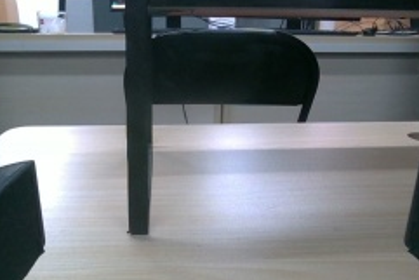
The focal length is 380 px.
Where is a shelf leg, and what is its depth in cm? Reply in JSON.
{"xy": [138, 113], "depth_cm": 25.6}
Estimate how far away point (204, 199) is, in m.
0.344
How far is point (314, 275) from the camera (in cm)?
23.9
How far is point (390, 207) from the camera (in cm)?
33.0
